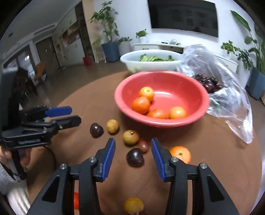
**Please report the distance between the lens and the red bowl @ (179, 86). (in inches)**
9.5

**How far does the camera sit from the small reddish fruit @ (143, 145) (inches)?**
6.2

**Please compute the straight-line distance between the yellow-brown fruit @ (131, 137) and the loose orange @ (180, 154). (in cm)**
8.3

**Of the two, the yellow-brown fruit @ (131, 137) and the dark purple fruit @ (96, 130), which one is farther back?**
dark purple fruit

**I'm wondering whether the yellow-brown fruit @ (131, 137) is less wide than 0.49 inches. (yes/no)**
No

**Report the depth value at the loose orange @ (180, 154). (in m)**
0.124

